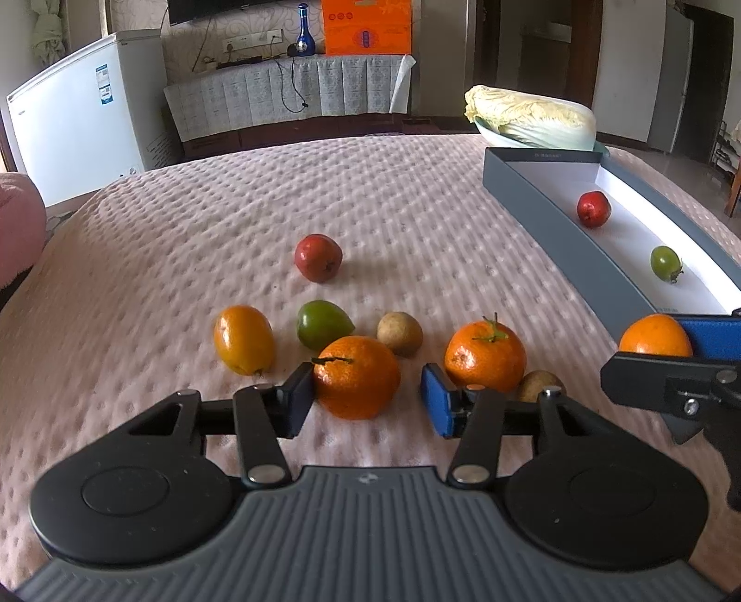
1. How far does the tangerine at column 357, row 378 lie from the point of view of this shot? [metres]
0.139
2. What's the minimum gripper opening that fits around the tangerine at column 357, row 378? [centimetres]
3.8
